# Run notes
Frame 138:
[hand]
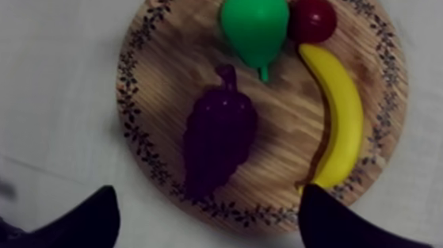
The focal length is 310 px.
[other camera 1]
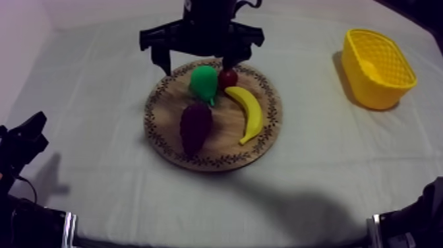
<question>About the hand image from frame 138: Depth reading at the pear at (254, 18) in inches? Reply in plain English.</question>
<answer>The distance from the camera to the pear at (254, 18) is 9.8 inches.</answer>
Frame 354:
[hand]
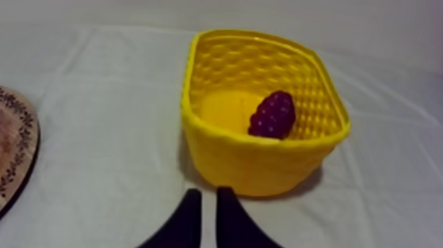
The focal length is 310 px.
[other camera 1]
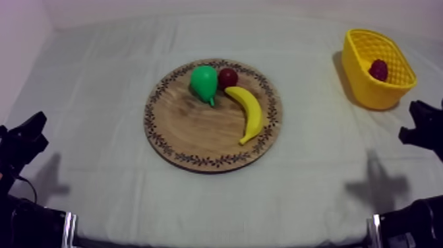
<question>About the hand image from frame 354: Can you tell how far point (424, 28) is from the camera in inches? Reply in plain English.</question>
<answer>Point (424, 28) is at a depth of 23.9 inches.</answer>
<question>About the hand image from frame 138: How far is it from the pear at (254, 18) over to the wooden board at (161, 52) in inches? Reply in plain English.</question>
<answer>As the crow flies, the pear at (254, 18) to the wooden board at (161, 52) is 4.3 inches.</answer>
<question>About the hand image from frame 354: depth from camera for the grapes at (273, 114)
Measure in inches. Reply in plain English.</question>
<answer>Relative to the camera, the grapes at (273, 114) sit at a depth of 15.2 inches.</answer>
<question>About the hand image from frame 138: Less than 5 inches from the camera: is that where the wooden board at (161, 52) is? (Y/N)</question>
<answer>N.</answer>
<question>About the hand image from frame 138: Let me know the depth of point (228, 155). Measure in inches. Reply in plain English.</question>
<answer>The z-distance from the camera to point (228, 155) is 10.7 inches.</answer>
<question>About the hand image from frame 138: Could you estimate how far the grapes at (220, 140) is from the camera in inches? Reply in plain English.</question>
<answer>Measured from the camera, the grapes at (220, 140) are 10.6 inches away.</answer>
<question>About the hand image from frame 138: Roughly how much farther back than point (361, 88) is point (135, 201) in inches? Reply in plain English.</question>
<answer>Point (135, 201) sits deeper in the scene than point (361, 88), by 1.8 inches.</answer>
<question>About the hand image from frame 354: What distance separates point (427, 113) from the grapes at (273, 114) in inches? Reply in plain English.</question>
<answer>The real-world distance between point (427, 113) and the grapes at (273, 114) is approximately 15.5 inches.</answer>
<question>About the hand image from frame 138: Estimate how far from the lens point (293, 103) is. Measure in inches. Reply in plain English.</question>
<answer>The image puts point (293, 103) at a depth of 11.9 inches.</answer>
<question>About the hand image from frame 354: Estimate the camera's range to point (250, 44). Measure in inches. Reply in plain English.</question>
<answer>The distance between the lens and point (250, 44) is 16.9 inches.</answer>
